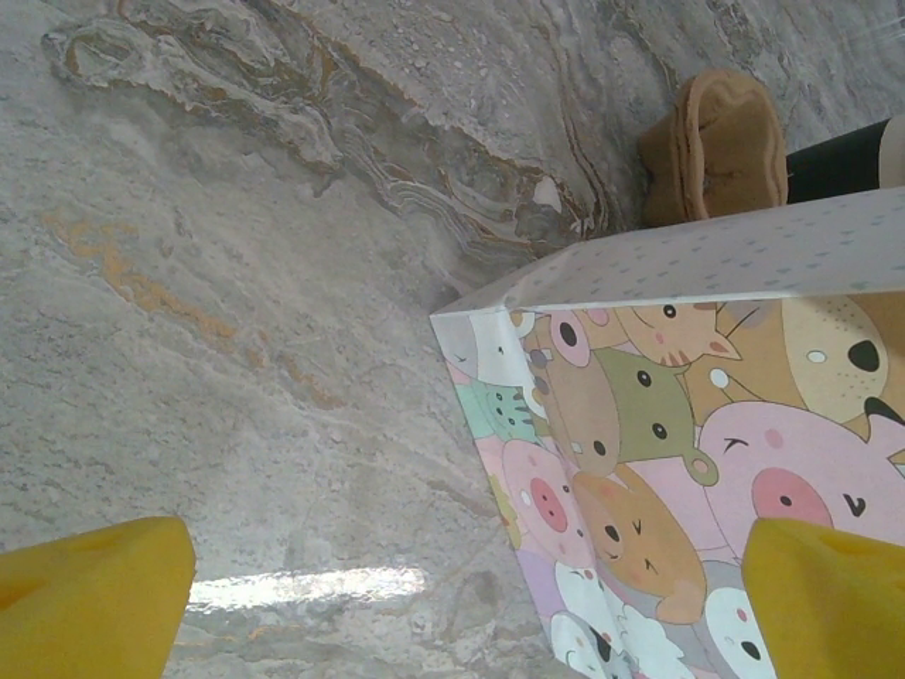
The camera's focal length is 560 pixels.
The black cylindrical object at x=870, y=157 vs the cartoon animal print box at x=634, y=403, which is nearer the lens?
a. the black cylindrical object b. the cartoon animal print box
b
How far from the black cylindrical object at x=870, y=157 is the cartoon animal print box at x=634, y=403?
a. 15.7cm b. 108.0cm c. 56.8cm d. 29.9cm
d
